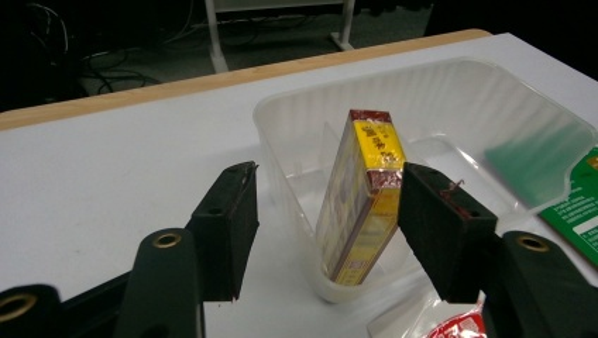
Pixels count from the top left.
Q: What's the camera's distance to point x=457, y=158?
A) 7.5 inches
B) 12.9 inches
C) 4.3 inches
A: B
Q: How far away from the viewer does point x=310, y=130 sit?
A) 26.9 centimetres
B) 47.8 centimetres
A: A
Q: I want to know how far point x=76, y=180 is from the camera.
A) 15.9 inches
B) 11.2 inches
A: B
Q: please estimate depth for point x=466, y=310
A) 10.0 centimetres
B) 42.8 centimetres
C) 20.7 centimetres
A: C
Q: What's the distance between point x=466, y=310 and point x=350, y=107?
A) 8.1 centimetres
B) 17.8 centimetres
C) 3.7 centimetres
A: B
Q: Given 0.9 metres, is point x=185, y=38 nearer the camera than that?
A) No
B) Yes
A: A
